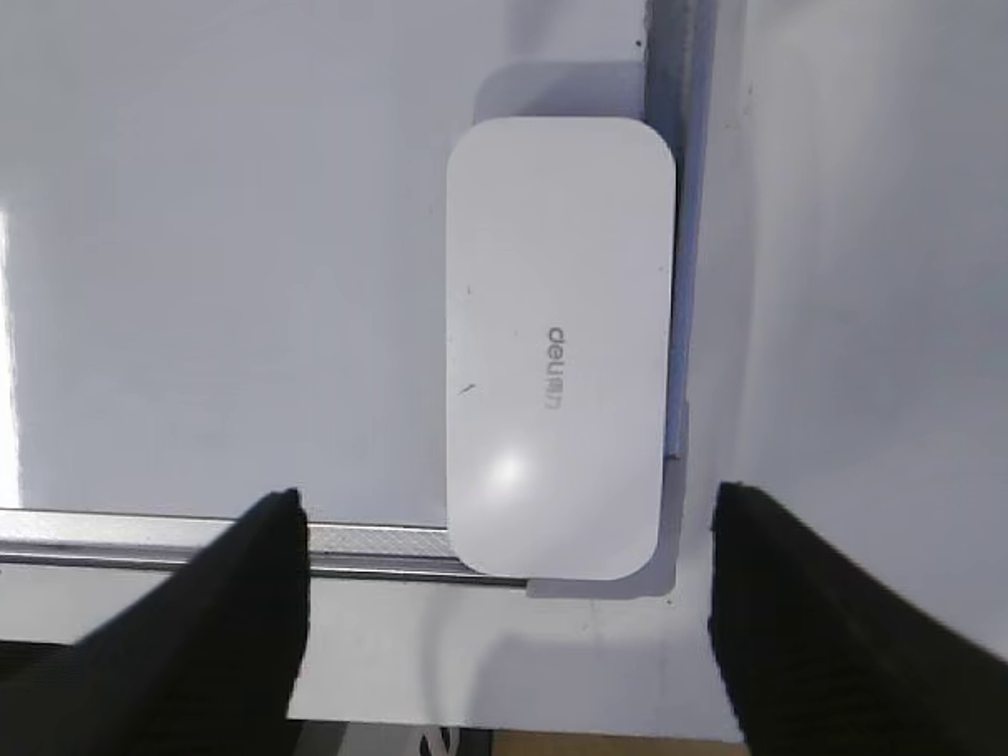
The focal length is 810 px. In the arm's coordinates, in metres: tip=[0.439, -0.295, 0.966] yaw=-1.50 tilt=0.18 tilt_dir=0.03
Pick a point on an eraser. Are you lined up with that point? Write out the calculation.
Eraser: pixel (557, 349)
Spot straight below the gripper: (495, 368)
Offset right in the picture ≈ 0.017 m
Offset up in the picture ≈ 0.006 m
Picture right, in the arm's axes = (cos(yaw), sin(yaw)) = (cos(-1.50), sin(-1.50)) = (0.071, -0.997)
Picture up, in the arm's axes = (-sin(yaw), cos(yaw)) = (0.997, 0.071)
Move = offset right × picture right + offset up × picture up = 0.017 × (0.071, -0.997) + 0.006 × (0.997, 0.071) = (0.007, -0.017) m
Target = tip + move = (0.439, -0.295) + (0.007, -0.017) = (0.446, -0.312) m
Distance to move = √(0.007² + (-0.017)²) = 0.018 m
Lined up (within 0.02 m)? 0.018 < 0.02, so yes
